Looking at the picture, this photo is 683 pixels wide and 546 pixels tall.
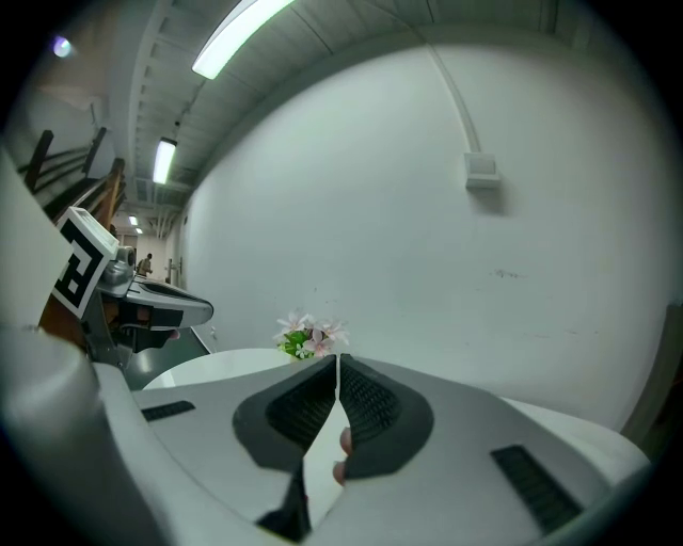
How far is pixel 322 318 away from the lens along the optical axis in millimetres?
570

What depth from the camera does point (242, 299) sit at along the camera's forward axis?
0.874 metres

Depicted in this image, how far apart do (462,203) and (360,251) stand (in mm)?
320

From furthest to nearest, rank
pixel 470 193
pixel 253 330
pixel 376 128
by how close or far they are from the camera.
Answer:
pixel 253 330 > pixel 376 128 > pixel 470 193

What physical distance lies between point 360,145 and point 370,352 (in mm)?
703

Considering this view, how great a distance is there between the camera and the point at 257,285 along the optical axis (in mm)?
781

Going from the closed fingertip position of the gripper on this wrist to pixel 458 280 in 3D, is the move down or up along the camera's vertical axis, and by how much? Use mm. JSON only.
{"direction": "up", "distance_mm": 40}

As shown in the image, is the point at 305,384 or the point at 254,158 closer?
the point at 305,384

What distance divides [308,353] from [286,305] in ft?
1.318

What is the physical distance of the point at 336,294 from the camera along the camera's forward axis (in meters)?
0.540

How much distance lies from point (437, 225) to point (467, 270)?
0.140 metres

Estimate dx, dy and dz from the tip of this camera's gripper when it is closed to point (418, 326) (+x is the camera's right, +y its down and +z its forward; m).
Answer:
(0.218, 0.087, 0.301)

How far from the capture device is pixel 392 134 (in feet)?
1.374

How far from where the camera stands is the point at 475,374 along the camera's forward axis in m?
0.320

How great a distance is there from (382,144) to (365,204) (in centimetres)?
22.1

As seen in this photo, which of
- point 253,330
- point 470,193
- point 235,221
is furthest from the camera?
point 235,221

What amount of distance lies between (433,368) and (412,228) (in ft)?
1.297

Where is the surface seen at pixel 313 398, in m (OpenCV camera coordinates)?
(-0.016, 0.068, 0.077)

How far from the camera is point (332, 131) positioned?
1.750 feet

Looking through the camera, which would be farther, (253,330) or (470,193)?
(253,330)

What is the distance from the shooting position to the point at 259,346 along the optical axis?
793 millimetres

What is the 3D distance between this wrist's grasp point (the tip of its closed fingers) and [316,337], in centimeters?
23.2

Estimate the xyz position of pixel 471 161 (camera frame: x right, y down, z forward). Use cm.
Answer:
(31.8, -28.2, 28.4)

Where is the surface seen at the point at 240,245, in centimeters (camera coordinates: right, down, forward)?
(-61.2, -18.3, 87.7)

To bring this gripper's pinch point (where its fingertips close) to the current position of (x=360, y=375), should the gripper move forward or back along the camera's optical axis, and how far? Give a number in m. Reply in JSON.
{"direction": "back", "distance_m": 0.024}

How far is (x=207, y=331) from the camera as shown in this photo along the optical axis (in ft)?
4.355

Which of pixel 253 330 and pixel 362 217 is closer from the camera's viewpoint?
pixel 362 217
